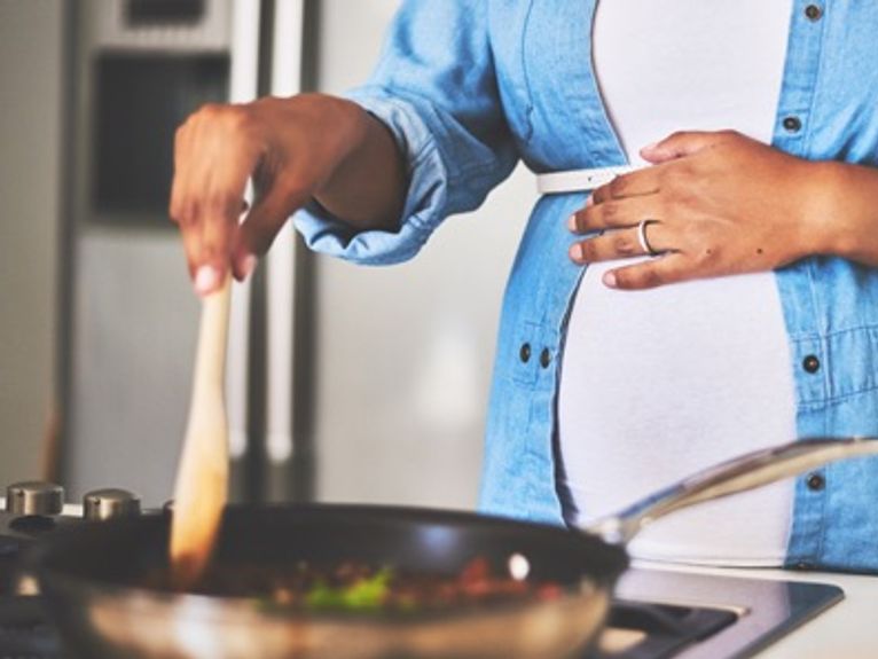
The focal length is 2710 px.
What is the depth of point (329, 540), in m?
1.458
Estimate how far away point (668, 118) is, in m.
2.052
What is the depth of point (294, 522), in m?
1.461
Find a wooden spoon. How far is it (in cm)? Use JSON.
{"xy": [203, 452], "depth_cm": 142.4}
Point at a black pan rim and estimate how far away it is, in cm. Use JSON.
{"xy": [300, 616], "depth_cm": 123.6}
